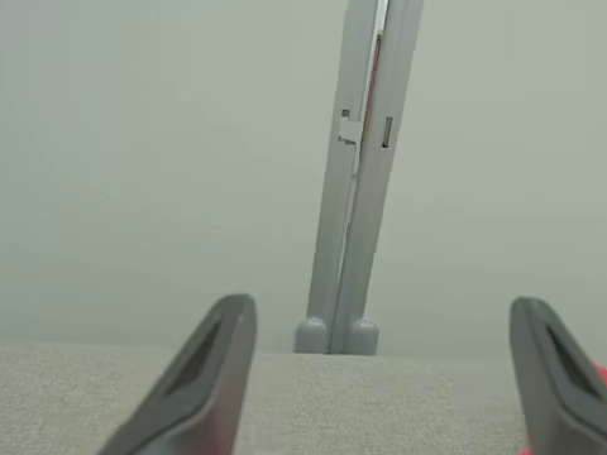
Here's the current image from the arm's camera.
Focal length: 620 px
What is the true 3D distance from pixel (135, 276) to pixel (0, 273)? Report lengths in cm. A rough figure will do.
About 14 cm
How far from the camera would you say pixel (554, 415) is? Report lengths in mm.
About 77 mm
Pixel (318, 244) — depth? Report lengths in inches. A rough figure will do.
About 29 in
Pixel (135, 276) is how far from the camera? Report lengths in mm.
About 735 mm
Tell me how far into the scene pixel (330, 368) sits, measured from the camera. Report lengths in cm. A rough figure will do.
About 45 cm
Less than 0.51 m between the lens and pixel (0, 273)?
Nope
